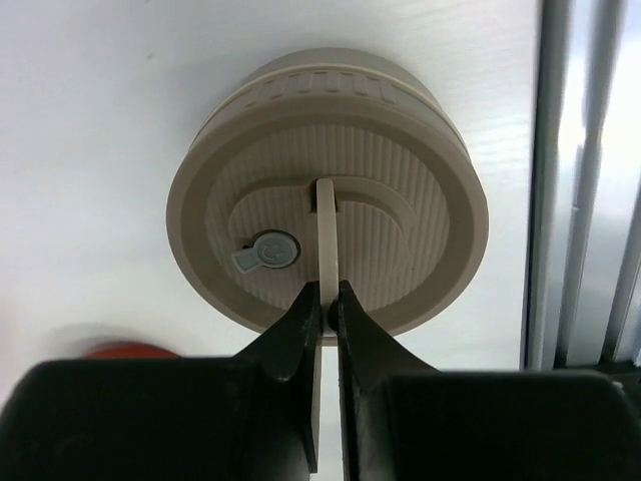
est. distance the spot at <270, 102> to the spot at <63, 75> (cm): 11.6
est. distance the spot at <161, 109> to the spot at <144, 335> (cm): 17.0
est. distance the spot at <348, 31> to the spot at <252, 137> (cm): 6.8
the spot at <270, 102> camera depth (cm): 11.6
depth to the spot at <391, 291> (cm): 16.0
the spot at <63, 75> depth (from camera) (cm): 16.9
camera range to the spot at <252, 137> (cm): 12.4
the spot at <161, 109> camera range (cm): 17.7
